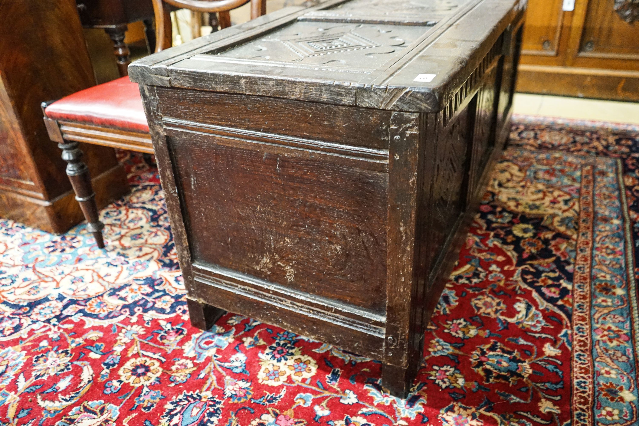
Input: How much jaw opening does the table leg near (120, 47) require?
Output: 0.06 metres
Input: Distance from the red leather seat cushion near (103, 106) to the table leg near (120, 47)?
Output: 0.67 metres
